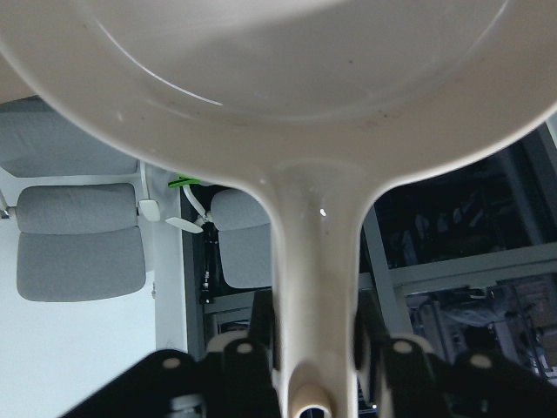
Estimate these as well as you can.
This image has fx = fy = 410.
Give the depth of point 150,72 relative to the camera. Report lengths in meters. Roughly is fine.
approx. 0.2 metres
So how far away from us is point 170,220 in this picture, in meters? Roughly is fine.
approx. 1.6 metres
When you look at this photo, can you tell me which of the two, point 23,155 or point 127,326, is positioned farther away from the camera that took it?
point 127,326
Is the distance from the camera to point 439,380 smaller than the distance from the camera to point 109,272? Return a boolean.
true
From this vantage point, how far off is point 439,387, in meters? Roughly is fine.
approx. 0.1 metres
